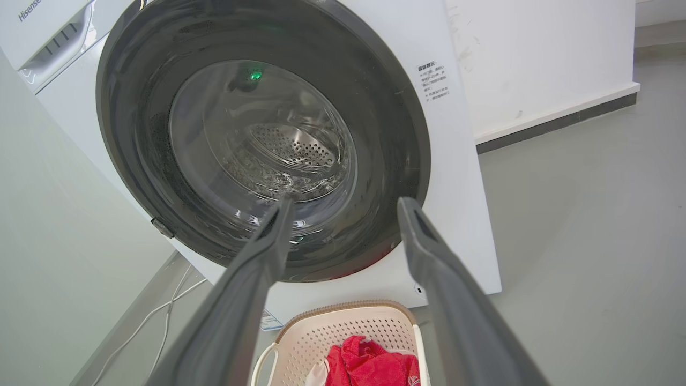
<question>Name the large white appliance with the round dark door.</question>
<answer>A washing machine</answer>
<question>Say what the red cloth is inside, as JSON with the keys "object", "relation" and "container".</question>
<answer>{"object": "red cloth", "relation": "in", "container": "basket"}</answer>
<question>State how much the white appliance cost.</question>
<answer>Can't tell from the photo</answer>
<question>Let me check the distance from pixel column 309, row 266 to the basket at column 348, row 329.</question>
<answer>Roughly 19.5 centimeters.</answer>
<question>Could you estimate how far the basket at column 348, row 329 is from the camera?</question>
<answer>Roughly 57.7 centimeters.</answer>
